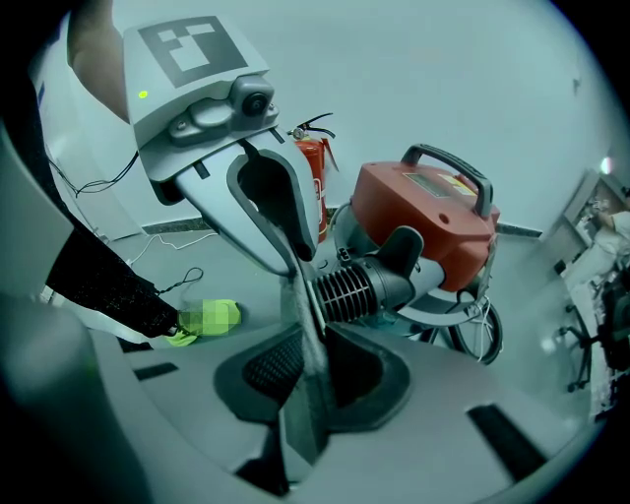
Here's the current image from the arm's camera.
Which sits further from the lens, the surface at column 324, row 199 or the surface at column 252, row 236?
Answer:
The surface at column 324, row 199
